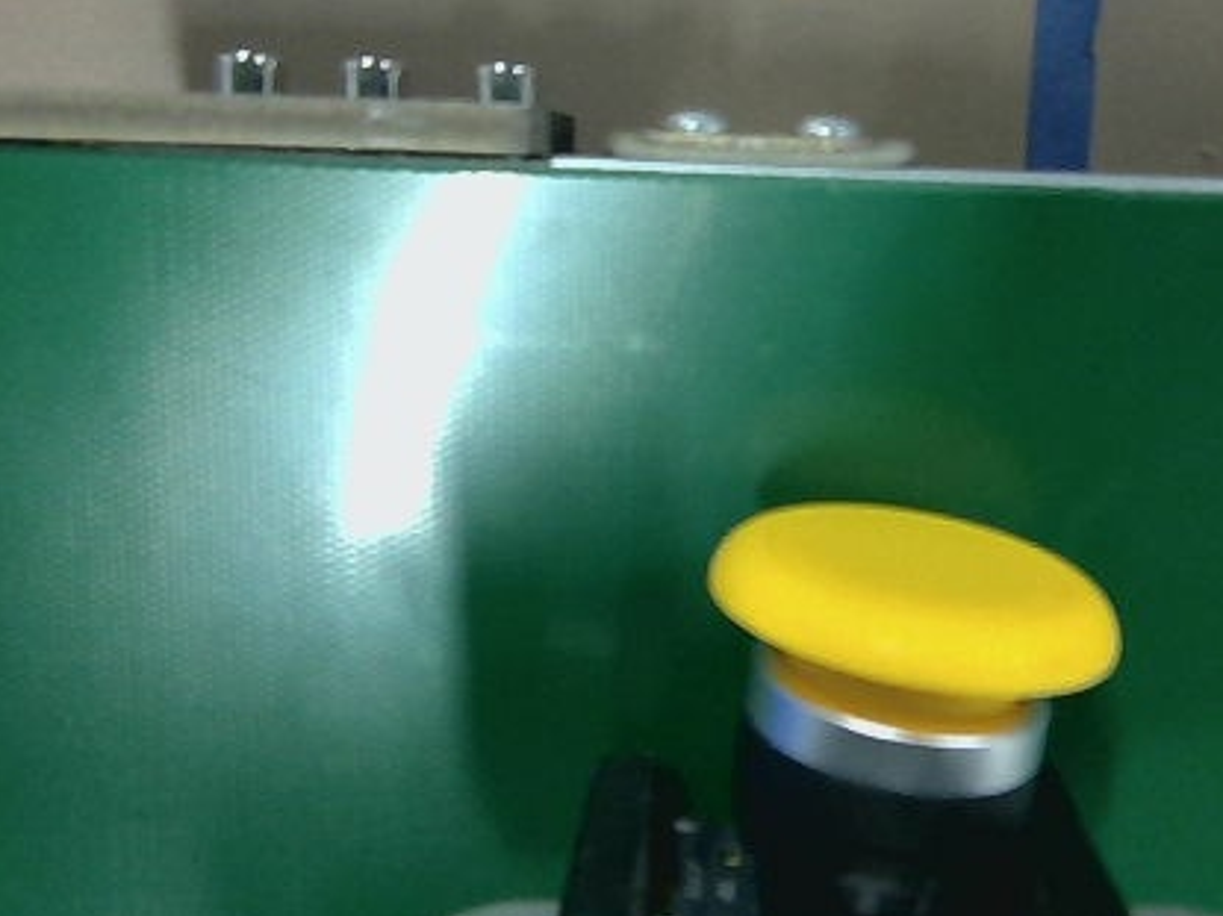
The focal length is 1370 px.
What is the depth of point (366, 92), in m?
0.212
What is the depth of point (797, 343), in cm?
15.0
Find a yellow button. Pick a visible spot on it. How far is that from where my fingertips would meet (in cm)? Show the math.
Where the fingertips would meet: pixel (844, 840), depth ~ 16.0 cm
Yellow button: pixel (917, 602), depth ~ 13.2 cm
Ahead = object depth - fingertip depth = 13.2 - 16.0 = -2.8 cm
Right of the fingertips ~ 0.5 cm
Down from the fingertips ~ -3.3 cm
Distance = sqrt(ahead**2 + right**2 + down**2) = sqrt((-2.8)**2 + 0.5**2 + (-3.3)**2) = 4.4 cm
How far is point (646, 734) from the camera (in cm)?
15.7
